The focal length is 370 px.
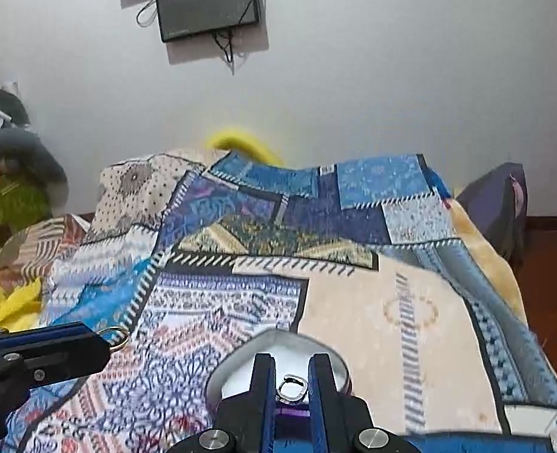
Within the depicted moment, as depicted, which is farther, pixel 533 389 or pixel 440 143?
pixel 440 143

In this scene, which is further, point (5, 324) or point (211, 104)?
point (211, 104)

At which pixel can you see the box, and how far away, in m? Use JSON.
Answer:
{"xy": [236, 365], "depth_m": 0.271}

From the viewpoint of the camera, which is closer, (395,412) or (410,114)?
(395,412)

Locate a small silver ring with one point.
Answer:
(292, 389)

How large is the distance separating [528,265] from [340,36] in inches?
47.68

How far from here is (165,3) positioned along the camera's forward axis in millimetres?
1244

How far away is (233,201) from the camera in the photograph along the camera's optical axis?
2.396 feet

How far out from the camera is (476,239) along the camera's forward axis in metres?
0.602

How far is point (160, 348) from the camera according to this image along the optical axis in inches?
12.95

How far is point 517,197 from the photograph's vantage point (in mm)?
1230

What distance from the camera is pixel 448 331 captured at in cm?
29.8

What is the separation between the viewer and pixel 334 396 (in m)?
0.090

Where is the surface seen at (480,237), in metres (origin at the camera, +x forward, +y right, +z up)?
(0.608, 0.363, -0.010)

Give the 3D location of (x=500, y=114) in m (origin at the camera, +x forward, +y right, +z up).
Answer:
(1.357, 0.936, 0.509)

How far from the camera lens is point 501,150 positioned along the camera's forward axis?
56.16 inches

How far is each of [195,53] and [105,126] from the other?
540 mm

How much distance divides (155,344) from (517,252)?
1.427 metres

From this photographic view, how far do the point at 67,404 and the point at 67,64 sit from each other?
1713 mm
